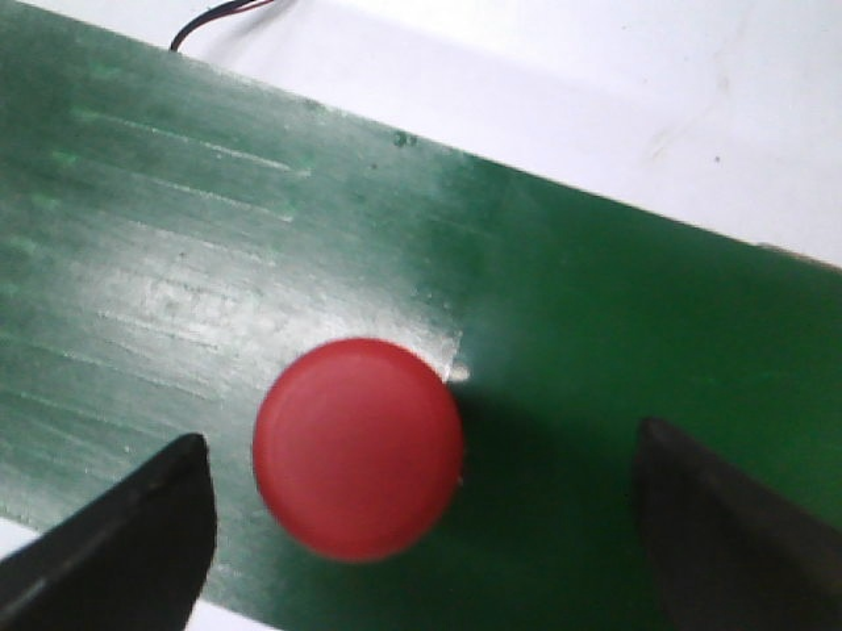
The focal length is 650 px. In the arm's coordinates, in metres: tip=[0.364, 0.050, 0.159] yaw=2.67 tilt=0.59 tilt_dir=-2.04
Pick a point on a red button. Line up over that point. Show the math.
Red button: pixel (358, 447)
Going straight down, the gripper lands at: (433, 478)
Error right in the picture: about -0.013 m
Error up in the picture: about 0.006 m
Picture right, in the arm's axes = (cos(yaw), sin(yaw)) = (cos(2.67), sin(2.67)) = (-0.891, 0.454)
Picture up, in the arm's axes = (-sin(yaw), cos(yaw)) = (-0.454, -0.891)
Move = error right * picture right + error up * picture up = -0.013 * (-0.891, 0.454) + 0.006 * (-0.454, -0.891) = (0.009, -0.011) m
Goal = tip + move = (0.364, 0.050) + (0.009, -0.011) = (0.373, 0.039) m
Length of the move = sqrt(0.009^2 + (-0.011)^2) = 0.014 m
Lined up already (within 0.02 m)? 0.014 < 0.02, so yes
